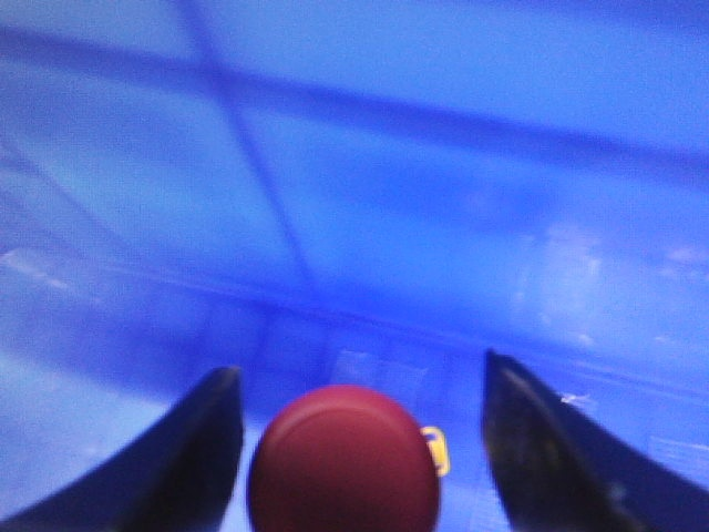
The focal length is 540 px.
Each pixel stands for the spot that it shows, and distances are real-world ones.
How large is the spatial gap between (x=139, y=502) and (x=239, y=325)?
0.388 ft

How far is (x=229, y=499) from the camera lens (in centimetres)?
10.8

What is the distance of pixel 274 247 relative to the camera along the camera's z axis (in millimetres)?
132

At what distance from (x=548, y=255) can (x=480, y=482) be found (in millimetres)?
95

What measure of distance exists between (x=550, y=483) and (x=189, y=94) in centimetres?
8.0

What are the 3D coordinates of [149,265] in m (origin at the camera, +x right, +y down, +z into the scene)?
(-0.069, 0.004, 0.179)

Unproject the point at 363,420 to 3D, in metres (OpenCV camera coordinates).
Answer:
(0.001, 0.032, 0.106)

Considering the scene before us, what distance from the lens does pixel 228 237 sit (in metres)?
0.133

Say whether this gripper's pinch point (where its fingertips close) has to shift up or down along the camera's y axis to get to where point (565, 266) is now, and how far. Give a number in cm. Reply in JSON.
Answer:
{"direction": "up", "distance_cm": 3.0}

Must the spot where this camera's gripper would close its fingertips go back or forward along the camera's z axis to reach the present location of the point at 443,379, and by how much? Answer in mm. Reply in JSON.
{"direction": "forward", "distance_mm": 58}

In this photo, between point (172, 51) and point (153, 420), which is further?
point (153, 420)

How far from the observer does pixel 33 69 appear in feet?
0.278

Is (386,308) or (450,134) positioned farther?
(386,308)

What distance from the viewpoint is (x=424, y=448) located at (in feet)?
0.349

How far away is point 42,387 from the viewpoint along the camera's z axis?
7.20 inches

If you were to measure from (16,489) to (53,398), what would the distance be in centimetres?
2.9

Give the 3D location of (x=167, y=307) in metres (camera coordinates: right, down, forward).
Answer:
(-0.067, 0.019, 0.190)

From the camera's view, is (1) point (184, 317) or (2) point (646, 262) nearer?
(2) point (646, 262)

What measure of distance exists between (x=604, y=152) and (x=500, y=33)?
0.076 ft

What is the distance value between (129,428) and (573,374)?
0.142m

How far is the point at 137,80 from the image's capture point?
3.16 inches

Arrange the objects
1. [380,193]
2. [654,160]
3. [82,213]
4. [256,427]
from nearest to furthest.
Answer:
1. [654,160]
2. [380,193]
3. [82,213]
4. [256,427]

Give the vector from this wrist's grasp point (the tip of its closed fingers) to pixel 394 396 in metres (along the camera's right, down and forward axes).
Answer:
(0.011, 0.014, 0.058)

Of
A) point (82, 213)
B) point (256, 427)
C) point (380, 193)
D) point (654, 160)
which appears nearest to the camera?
point (654, 160)

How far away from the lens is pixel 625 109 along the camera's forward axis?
61mm

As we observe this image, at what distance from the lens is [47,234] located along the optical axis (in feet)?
0.559

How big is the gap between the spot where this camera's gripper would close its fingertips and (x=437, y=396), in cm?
6.3
